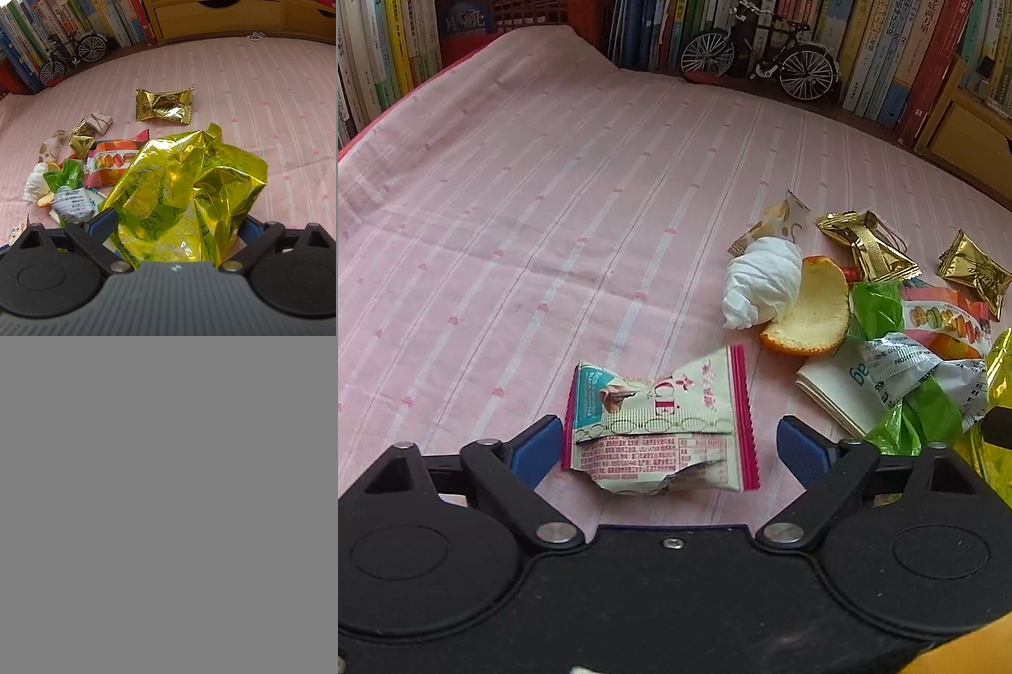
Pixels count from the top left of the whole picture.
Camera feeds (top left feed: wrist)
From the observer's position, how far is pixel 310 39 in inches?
9.51

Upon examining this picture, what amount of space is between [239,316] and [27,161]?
35.6 centimetres

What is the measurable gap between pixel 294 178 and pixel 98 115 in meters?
0.25

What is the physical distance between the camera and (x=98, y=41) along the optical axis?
328 millimetres

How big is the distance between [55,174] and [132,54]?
0.888 ft

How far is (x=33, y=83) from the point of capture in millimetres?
372

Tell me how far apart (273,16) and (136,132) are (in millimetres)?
330

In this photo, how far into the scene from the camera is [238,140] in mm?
189

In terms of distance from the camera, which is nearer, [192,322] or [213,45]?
[192,322]

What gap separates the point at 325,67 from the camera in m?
0.20

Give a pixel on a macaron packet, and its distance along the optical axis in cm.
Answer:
(112,161), 18.2 cm

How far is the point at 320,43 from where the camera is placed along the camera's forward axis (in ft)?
0.75

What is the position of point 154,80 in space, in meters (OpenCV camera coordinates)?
(-0.022, -0.129, 0.266)

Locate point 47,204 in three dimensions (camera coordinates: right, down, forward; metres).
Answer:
(-0.146, 0.044, 0.198)

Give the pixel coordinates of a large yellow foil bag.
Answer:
(186, 186)

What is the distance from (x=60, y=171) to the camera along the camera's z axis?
18.6 cm

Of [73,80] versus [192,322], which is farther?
[73,80]

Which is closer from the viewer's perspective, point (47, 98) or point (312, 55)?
point (312, 55)

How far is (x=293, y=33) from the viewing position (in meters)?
0.25
